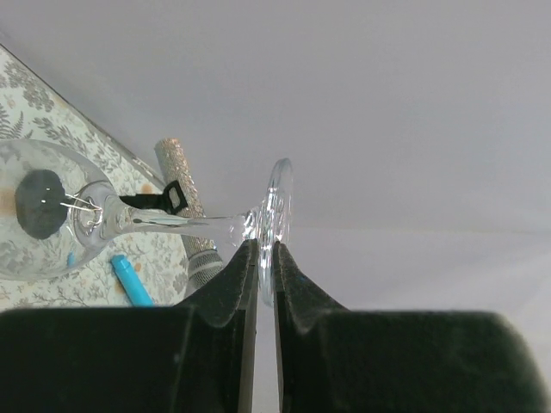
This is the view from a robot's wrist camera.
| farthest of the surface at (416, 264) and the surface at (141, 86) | surface at (416, 264) |
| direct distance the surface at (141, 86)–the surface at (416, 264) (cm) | 71.6 |
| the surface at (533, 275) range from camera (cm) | 74.0 |
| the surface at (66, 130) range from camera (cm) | 55.0 |
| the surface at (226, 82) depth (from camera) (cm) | 49.9 |
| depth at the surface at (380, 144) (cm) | 58.1 |
